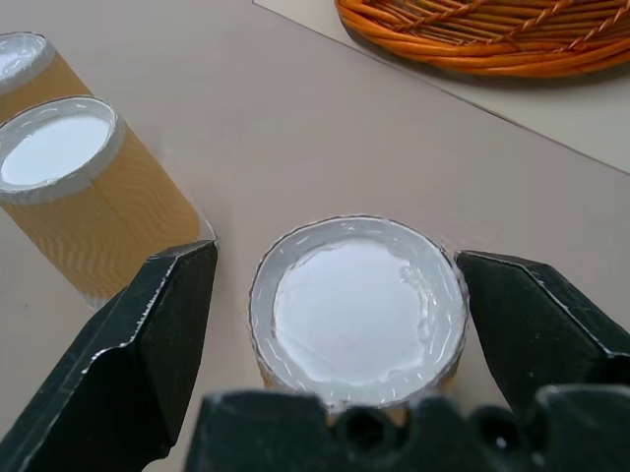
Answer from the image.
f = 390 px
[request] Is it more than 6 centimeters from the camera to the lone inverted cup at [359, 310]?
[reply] Yes
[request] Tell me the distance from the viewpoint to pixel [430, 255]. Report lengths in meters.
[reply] Close to 0.098 meters.
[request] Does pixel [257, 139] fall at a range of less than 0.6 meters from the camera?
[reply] Yes
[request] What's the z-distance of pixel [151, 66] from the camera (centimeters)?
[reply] Somewhere near 33.3 centimeters.
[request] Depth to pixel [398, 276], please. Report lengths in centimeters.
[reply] Estimated at 9.6 centimeters.
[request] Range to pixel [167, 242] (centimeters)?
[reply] Its depth is about 17.3 centimeters.
